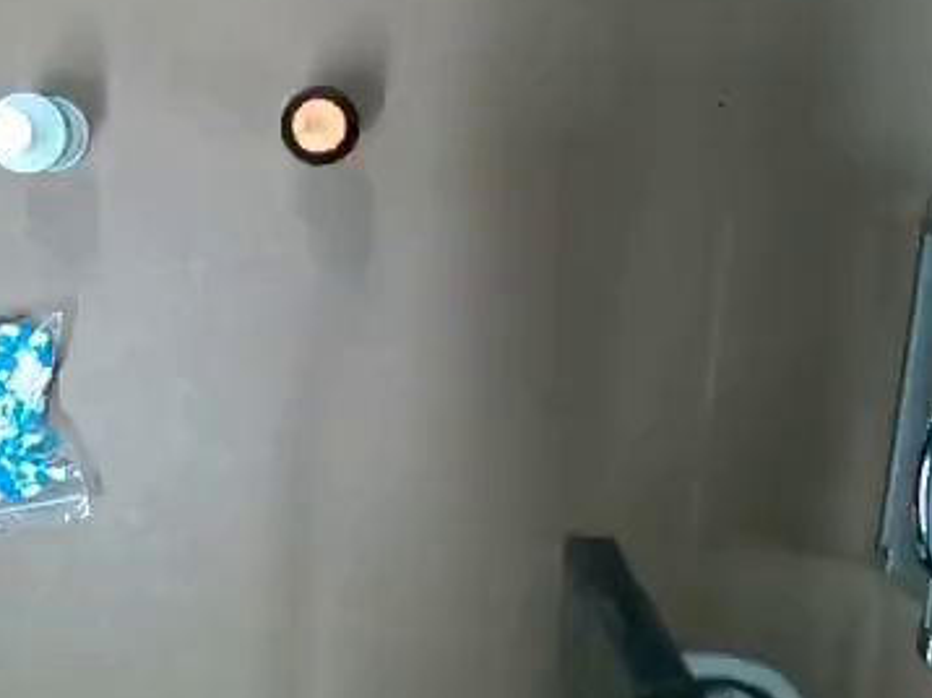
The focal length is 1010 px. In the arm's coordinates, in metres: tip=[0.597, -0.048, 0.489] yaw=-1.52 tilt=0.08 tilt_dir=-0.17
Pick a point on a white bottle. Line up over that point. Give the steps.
White bottle: at (29, 134)
Where the gripper would land: (314, 266)
Gap right in the picture ≈ -0.153 m
Gap up in the picture ≈ 0.082 m
Picture right, in the arm's axes = (cos(yaw), sin(yaw)) = (cos(-1.52), sin(-1.52)) = (0.051, -0.999)
Picture up, in the arm's axes = (-sin(yaw), cos(yaw)) = (0.999, 0.051)
Move = gap right × picture right + gap up × picture up = -0.153 × (0.051, -0.999) + 0.082 × (0.999, 0.051) = (0.074, 0.157) m
Goal = tip + move = (0.597, -0.048) + (0.074, 0.157) = (0.671, 0.109) m
Distance to move = √(0.074² + 0.157²) = 0.174 m
Lined up before the move (within 0.02 m)? 0.174 ≥ 0.02, so no
